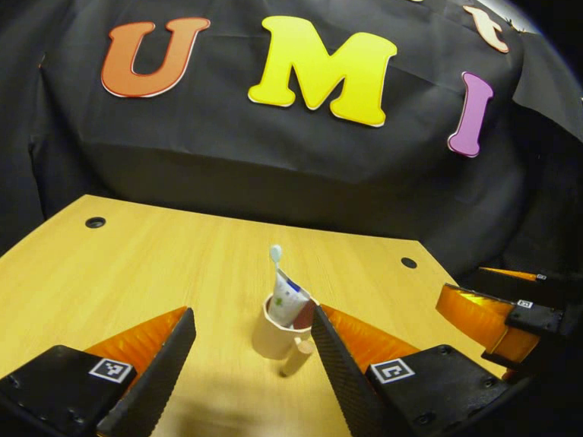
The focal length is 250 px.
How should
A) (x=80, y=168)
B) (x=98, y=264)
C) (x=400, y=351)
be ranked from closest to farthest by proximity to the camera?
1. (x=400, y=351)
2. (x=98, y=264)
3. (x=80, y=168)

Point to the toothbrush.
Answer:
(275,255)

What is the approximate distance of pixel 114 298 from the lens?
277 millimetres

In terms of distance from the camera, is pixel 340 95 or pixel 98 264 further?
pixel 340 95

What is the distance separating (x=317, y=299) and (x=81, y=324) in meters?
0.379

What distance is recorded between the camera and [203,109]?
0.477 metres

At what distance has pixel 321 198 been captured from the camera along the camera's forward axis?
61.7 cm

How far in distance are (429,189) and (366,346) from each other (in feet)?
2.227

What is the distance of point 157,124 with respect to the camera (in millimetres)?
467

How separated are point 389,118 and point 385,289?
454mm

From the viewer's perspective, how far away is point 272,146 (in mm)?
538

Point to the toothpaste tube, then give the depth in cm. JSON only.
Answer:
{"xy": [288, 300], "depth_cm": 22.8}

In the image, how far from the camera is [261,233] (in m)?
0.573

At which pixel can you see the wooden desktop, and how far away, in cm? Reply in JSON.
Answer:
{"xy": [139, 268], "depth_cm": 35.5}

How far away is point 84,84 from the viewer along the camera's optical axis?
36.2 cm

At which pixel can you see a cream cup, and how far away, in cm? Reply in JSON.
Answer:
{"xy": [274, 336], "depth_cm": 24.3}

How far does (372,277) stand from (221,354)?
35.4 centimetres

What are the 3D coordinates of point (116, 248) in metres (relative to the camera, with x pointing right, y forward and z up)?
(-0.334, 0.378, -0.070)

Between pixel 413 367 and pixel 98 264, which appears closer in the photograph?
pixel 413 367

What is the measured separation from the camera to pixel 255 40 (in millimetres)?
420

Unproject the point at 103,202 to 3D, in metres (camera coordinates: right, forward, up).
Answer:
(-0.505, 0.515, 0.047)
